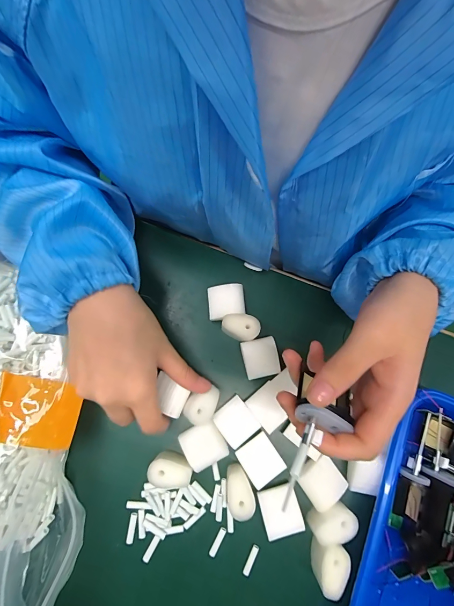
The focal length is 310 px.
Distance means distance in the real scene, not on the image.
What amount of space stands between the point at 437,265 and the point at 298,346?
0.154m

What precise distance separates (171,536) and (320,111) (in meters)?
0.341

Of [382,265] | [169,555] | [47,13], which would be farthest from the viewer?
[169,555]

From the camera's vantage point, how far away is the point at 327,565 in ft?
0.806

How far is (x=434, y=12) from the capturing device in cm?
12.1

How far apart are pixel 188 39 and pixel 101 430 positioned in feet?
0.973

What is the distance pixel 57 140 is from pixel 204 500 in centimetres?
33.2

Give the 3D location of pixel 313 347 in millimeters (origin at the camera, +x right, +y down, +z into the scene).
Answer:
(63, 32, 224)

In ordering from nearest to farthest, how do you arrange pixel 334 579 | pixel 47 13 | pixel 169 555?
pixel 47 13, pixel 334 579, pixel 169 555

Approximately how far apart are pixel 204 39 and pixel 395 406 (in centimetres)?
20.4

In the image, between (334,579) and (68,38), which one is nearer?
(68,38)

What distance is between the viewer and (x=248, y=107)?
5.78 inches

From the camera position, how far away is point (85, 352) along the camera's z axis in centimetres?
22.3

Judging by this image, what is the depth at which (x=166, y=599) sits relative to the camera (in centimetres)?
26.3

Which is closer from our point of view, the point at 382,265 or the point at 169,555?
the point at 382,265

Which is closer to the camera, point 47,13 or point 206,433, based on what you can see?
point 47,13

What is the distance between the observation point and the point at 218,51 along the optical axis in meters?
0.131

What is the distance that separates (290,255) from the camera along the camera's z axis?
288 millimetres

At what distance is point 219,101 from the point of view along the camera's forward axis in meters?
0.145

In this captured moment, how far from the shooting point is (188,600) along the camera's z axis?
0.263 metres

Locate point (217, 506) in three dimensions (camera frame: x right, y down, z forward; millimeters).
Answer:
(-9, 184, 279)

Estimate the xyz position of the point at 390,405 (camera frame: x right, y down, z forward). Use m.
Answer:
(0.093, 0.058, 0.176)

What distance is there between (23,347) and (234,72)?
27.3 cm
